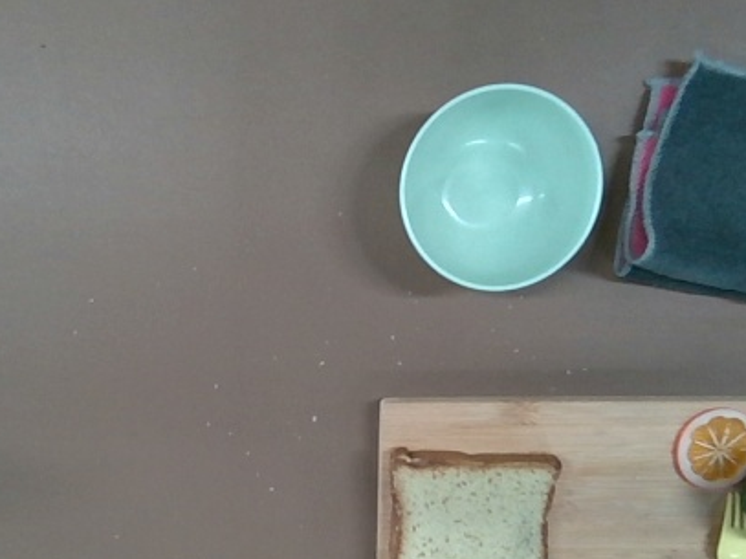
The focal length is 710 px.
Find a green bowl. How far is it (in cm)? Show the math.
Pixel: (501, 167)
Endpoints: (501, 85), (501, 290)
Apparent size = 290 − 85 = 205 px
Physical size ≈ 11.9 cm
Depth = focal length × physical size / apparent size = 710 × 11.9 / 205 = 41.2 cm
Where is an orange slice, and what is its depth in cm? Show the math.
Pixel: (717, 442)
Endpoints: (697, 486), (735, 409)
Apparent size = √((735 − 697)² + (486 − 409)²) = 86 px
Physical size ≈ 5.9 cm
Depth = focal length × physical size / apparent size = 710 × 5.9 / 86 = 48.7 cm
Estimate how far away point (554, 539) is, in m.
0.510
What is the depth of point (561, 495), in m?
0.501
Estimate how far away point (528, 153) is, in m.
0.438
